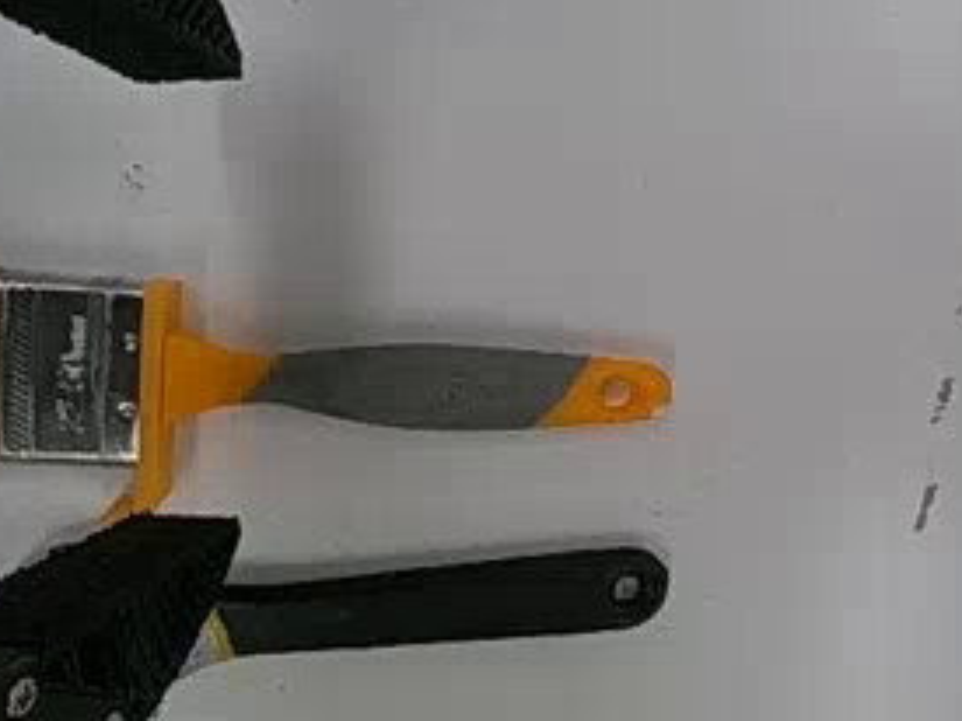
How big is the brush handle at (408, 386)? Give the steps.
Real span ≈ 11.4 cm
Edges: (257, 386), (669, 386)
Apparent span = 669 - 257 = 412 px
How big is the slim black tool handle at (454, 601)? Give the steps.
Real span ≈ 12.8 cm
Edges: (226, 618), (665, 586)
Apparent span = √((665 - 226)² + (618 - 586)²) = 440 px
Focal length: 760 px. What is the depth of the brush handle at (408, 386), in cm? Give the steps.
Depth = focal length × real span / apparent span = 760 × 11.4 / 412 = 21.0 cm
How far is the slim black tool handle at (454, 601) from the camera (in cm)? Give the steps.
Depth = focal length × real span / apparent span = 760 × 12.8 / 440 = 22.1 cm
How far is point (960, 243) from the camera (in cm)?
24.2
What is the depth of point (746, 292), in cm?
23.2
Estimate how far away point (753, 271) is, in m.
0.23
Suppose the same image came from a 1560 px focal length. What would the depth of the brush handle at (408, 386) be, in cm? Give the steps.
Depth = focal length × real span / apparent span = 1560 × 11.4 / 412 = 43.2 cm
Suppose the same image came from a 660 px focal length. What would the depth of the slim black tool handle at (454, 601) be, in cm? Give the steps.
Depth = focal length × real span / apparent span = 660 × 12.8 / 440 = 19.2 cm
